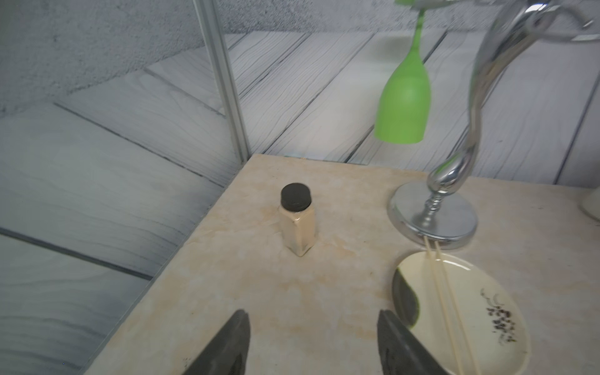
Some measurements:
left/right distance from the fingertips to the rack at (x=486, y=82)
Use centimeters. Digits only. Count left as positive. -20.3
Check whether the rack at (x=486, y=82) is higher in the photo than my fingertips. yes
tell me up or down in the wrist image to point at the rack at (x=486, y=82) up
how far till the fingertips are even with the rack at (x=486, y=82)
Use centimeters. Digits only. 20.5
